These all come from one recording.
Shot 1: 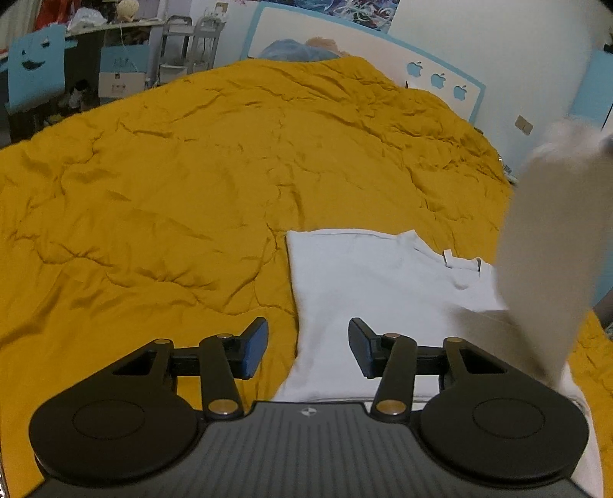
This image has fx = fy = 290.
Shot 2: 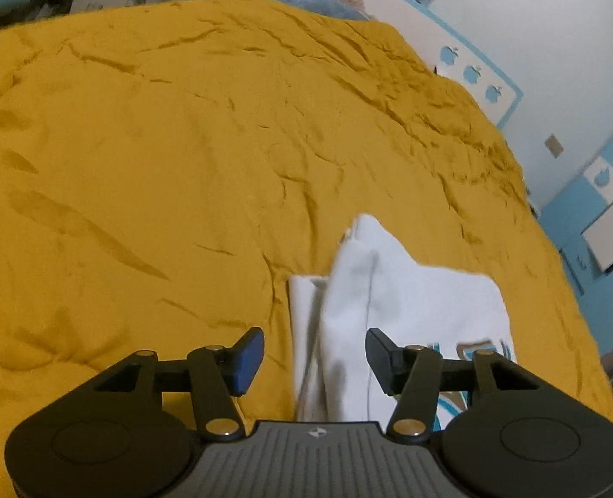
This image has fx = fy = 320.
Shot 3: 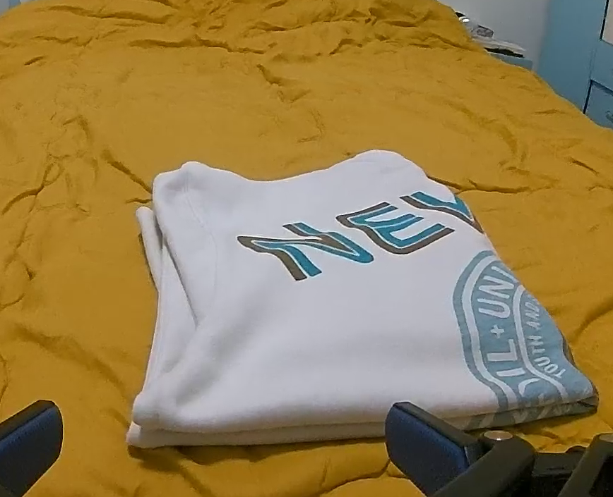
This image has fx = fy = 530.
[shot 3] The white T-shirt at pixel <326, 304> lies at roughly 282mm from the camera.
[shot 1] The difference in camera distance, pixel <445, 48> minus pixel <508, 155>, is -334mm.
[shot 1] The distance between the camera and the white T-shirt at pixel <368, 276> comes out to 325mm.
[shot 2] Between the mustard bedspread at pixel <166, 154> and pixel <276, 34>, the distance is 624mm.
